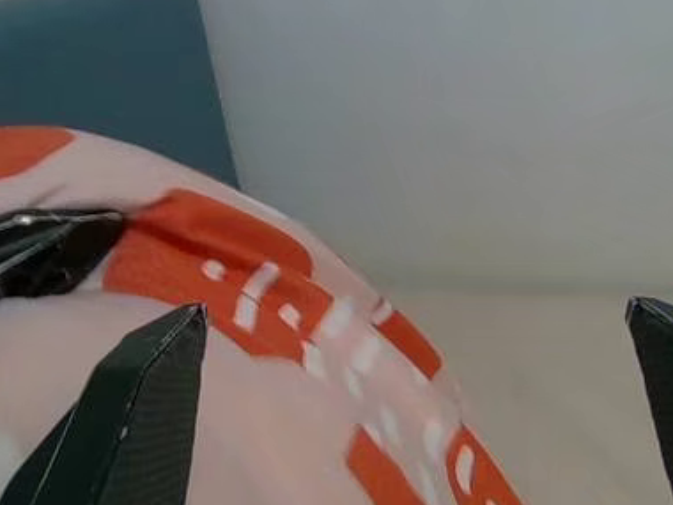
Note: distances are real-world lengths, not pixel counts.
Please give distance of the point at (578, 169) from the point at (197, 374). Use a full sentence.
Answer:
Between the point at (578, 169) and the point at (197, 374), the distance is 77.7 cm.
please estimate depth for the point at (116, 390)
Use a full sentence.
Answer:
The z-distance from the camera to the point at (116, 390) is 8.6 cm.
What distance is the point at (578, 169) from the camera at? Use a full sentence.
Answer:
The z-distance from the camera to the point at (578, 169) is 81.9 cm.
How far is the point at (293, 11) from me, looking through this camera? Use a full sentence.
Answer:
The distance between the lens and the point at (293, 11) is 84.4 cm.
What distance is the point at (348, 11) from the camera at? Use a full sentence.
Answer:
The point at (348, 11) lies at roughly 82.8 cm from the camera.
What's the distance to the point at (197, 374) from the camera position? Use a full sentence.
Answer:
The camera is separated from the point at (197, 374) by 11.1 cm.
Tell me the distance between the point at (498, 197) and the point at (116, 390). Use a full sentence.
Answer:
The segment joining the point at (498, 197) and the point at (116, 390) has a length of 80.2 cm.
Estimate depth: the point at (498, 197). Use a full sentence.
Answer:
The distance between the lens and the point at (498, 197) is 85.4 cm.
